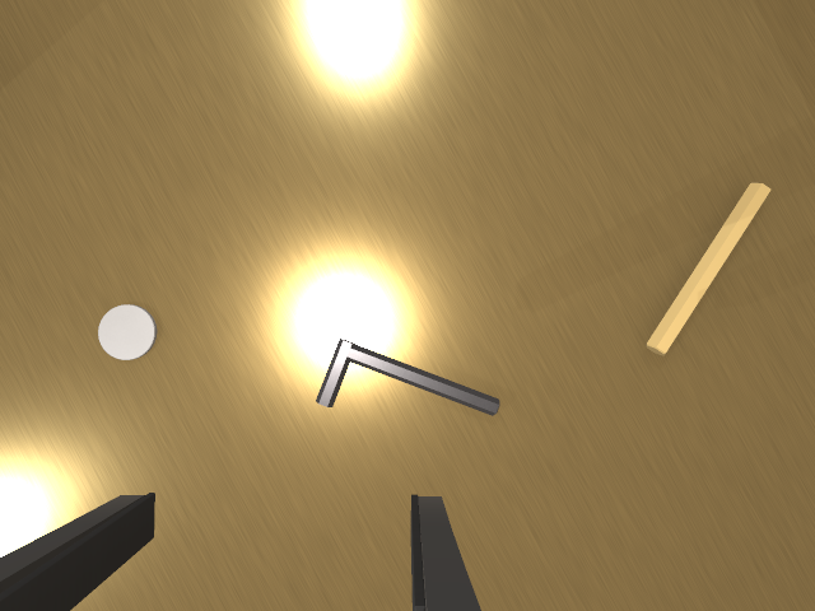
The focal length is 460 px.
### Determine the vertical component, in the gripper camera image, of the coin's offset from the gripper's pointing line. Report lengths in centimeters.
4.1 cm up relative to the gripper axis.

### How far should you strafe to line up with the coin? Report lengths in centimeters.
8.3 cm to the left, roughly.

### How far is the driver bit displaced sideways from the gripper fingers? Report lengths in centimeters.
It comes to 15.3 cm to the right.

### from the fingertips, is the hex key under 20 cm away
Yep.

